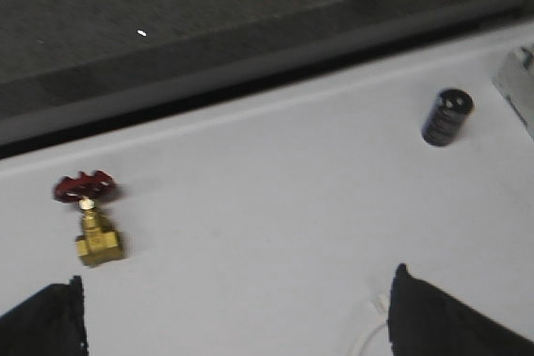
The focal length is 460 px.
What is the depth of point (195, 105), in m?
0.464
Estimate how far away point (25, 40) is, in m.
0.378
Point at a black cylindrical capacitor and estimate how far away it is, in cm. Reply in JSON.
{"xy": [453, 105], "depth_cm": 38.8}
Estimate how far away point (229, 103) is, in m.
0.463
